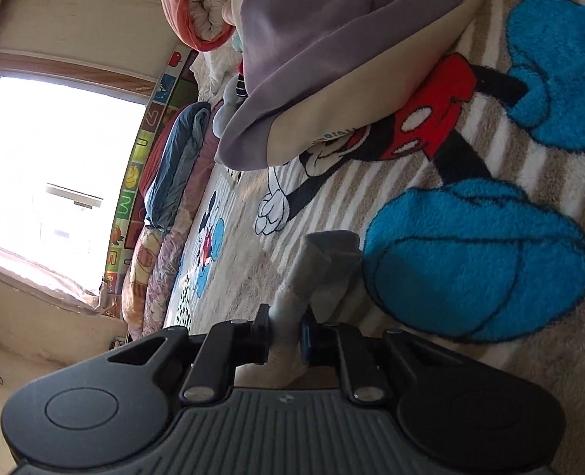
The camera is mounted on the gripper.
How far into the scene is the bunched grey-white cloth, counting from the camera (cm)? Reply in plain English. Depth: 10.2 cm.
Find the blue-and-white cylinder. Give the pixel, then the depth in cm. I can't find the blue-and-white cylinder in this picture.
